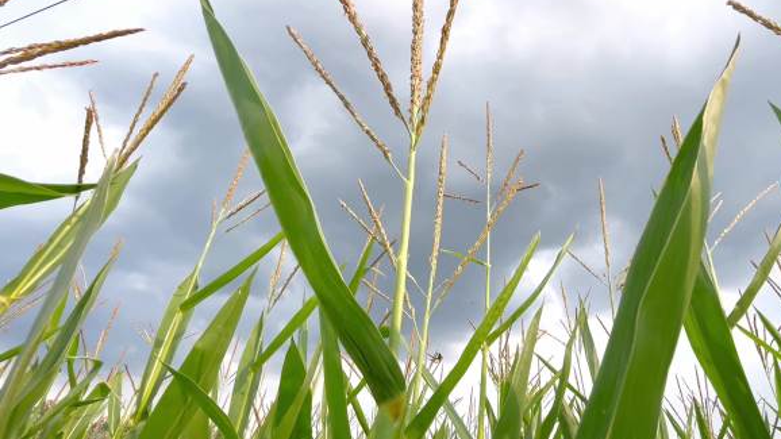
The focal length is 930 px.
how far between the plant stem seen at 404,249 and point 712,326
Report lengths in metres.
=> 0.31
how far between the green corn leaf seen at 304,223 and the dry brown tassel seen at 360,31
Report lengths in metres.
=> 0.34
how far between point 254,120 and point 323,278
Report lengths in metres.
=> 0.14
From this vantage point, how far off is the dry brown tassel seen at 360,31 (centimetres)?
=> 104
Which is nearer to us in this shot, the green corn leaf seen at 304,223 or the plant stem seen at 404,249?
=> green corn leaf
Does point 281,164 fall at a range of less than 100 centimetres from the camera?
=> Yes
